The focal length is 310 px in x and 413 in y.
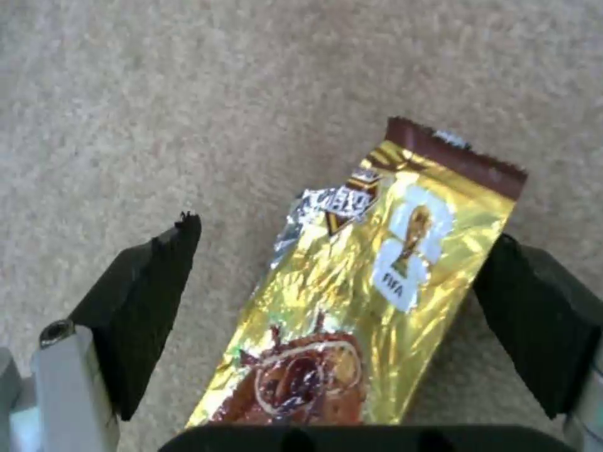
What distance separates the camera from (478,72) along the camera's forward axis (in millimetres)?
130

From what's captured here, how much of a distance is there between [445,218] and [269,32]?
0.377ft

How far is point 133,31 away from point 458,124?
0.194m

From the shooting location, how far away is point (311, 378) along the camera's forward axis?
0.122 meters

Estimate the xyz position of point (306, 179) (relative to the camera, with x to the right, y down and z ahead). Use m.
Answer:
(0.002, -0.017, 0.146)

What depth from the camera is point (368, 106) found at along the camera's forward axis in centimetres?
14.2

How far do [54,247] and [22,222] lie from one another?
0.034 m

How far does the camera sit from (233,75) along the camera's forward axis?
16.6 cm

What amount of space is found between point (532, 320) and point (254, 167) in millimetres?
120

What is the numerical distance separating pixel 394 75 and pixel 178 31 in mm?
128

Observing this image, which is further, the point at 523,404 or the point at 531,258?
the point at 523,404

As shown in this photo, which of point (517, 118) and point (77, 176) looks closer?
point (517, 118)

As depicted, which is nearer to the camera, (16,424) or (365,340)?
(16,424)

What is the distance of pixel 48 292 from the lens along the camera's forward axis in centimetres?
18.3

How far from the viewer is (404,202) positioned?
115 millimetres

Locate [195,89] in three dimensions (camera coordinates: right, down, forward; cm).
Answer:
(-6.1, -5.8, 17.3)

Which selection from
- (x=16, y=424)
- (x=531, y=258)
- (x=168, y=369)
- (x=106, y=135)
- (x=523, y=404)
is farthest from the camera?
(x=106, y=135)

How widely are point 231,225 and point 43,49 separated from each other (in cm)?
18.6

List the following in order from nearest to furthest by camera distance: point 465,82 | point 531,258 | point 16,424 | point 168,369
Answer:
point 16,424, point 531,258, point 465,82, point 168,369

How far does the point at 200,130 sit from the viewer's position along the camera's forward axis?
16.8 cm

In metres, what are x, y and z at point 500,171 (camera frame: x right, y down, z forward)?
(0.065, -0.014, 0.101)

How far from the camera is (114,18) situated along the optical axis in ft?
0.652

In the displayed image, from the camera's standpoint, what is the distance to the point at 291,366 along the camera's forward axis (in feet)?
0.412
